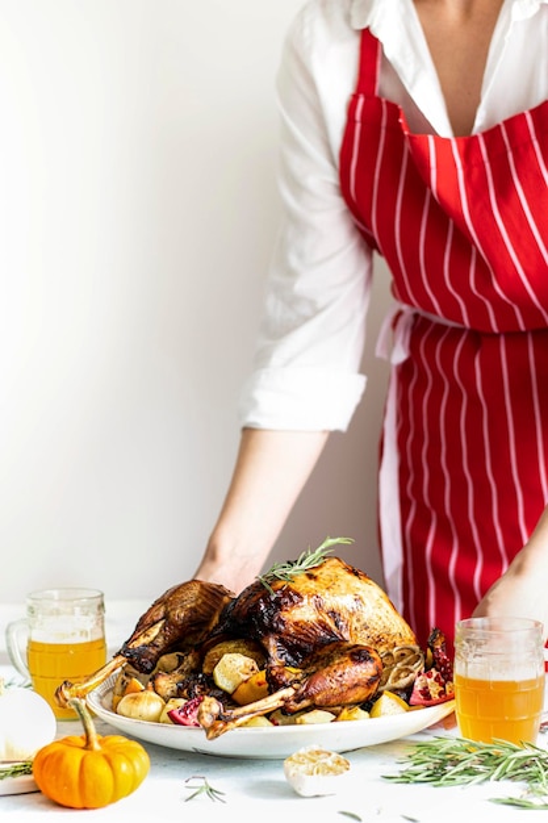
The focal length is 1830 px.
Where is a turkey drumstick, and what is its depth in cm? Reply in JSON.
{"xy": [306, 686], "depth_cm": 170.2}
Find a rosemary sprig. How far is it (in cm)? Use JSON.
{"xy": [300, 563], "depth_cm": 187.0}
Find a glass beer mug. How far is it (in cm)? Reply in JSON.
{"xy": [58, 640], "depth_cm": 198.8}
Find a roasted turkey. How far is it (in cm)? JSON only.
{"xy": [280, 625], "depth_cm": 176.6}
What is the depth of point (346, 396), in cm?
254.0
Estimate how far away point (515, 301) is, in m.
2.37
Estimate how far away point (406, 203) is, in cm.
240.4
